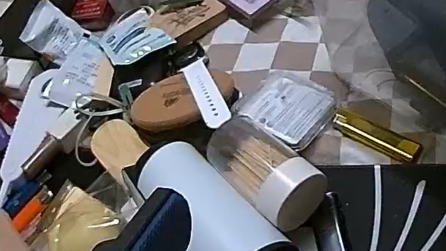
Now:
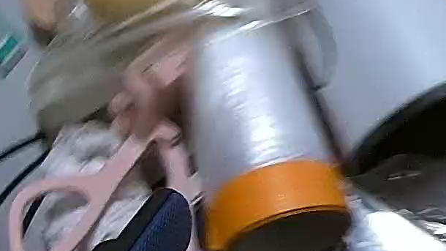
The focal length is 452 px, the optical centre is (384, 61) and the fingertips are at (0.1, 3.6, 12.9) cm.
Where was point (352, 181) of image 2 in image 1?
out of view
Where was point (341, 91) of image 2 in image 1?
out of view
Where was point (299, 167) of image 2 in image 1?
out of view
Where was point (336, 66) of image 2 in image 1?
out of view
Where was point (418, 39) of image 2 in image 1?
[229, 237]
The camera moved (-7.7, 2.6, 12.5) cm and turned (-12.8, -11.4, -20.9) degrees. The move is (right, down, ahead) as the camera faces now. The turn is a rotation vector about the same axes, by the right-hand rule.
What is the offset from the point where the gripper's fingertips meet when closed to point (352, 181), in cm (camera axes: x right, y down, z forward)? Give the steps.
In image 1: out of view, so can't triangulate
Depth by eye ≈ 15.5 cm
Right of the camera = (x - centre x) · depth / focal length = (352 - 384) · 15.5 / 452 = -1.1 cm
Down from the camera = (y - centre y) · depth / focal length = (181 - 61) · 15.5 / 452 = 4.1 cm
Offset = (right, down, depth) - fingertips = (-1.1, 4.1, 15.5) - (0.1, 3.6, 12.9) = (-1.2, 0.5, 2.6) cm
If I closed now, would that point be between the fingertips? no
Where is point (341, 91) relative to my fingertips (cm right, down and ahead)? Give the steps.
In image 1: out of view, so can't triangulate
Depth by eye ≈ 14.7 cm
Right of the camera = (x - centre x) · depth / focal length = (341 - 384) · 14.7 / 452 = -1.4 cm
Down from the camera = (y - centre y) · depth / focal length = (91 - 61) · 14.7 / 452 = 1.0 cm
Offset = (right, down, depth) - fingertips = (-1.4, 1.0, 14.7) - (0.1, 3.6, 12.9) = (-1.5, -2.6, 1.8) cm
If I closed now, would that point be between the fingertips? no
